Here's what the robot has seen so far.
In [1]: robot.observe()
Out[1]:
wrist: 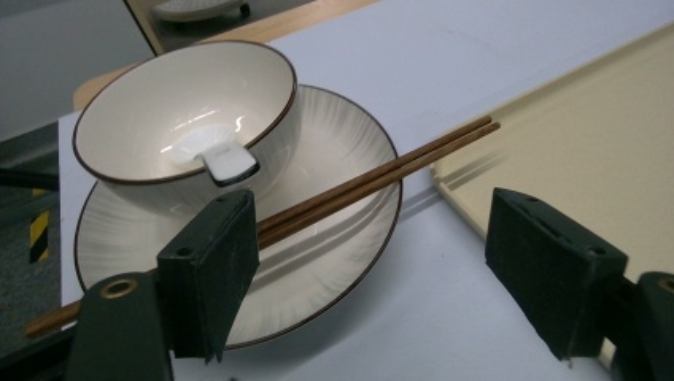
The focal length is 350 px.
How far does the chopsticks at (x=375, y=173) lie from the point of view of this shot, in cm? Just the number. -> 18.2
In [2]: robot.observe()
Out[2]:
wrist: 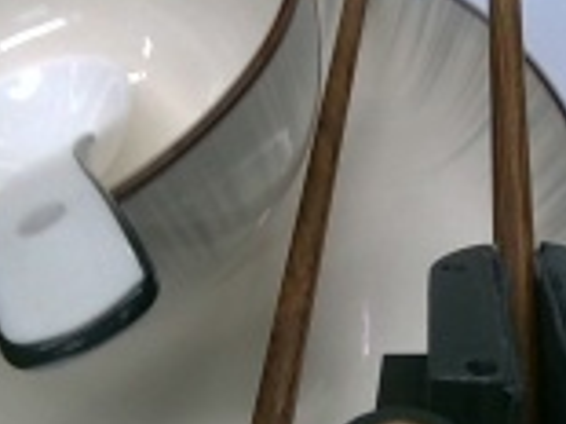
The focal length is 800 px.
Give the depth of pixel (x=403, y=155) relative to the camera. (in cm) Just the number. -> 18.9
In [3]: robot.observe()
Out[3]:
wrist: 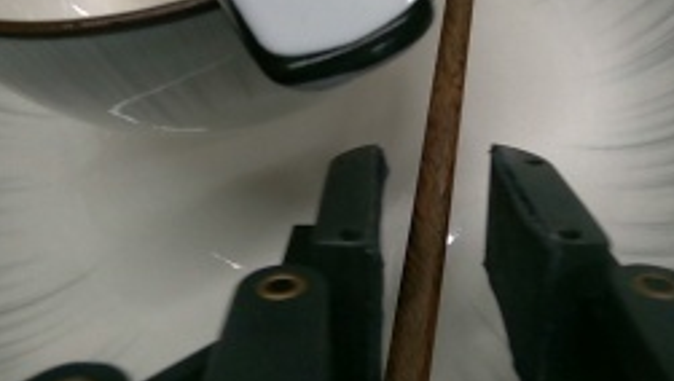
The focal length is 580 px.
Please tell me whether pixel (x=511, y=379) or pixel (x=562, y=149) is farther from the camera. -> pixel (x=562, y=149)
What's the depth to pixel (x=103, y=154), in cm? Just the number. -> 15.0
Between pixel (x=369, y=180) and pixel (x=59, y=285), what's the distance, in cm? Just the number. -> 7.9
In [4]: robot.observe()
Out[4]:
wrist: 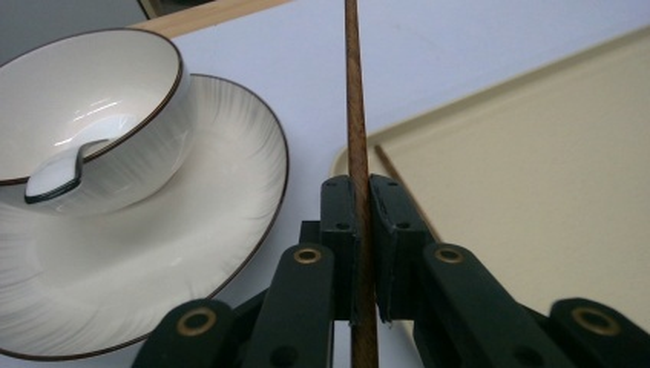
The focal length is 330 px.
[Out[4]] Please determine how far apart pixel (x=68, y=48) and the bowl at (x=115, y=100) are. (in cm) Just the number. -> 3.6
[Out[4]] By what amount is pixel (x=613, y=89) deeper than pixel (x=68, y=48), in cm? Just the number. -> 4.0
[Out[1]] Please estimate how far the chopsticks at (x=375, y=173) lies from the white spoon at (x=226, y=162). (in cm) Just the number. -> 8.1
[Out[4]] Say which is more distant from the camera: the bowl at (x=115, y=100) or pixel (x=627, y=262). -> bowl at (x=115, y=100)
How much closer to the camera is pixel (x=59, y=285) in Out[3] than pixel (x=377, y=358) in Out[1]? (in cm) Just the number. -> 3.0
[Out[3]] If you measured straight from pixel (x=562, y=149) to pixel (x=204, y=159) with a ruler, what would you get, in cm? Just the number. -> 8.5
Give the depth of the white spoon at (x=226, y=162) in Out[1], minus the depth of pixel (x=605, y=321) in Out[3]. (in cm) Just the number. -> 6.4
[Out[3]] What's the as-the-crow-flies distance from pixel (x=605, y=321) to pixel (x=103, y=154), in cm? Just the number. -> 12.5
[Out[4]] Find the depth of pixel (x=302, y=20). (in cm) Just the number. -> 32.1
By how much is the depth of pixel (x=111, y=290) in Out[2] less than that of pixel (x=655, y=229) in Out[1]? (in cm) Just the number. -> 9.4
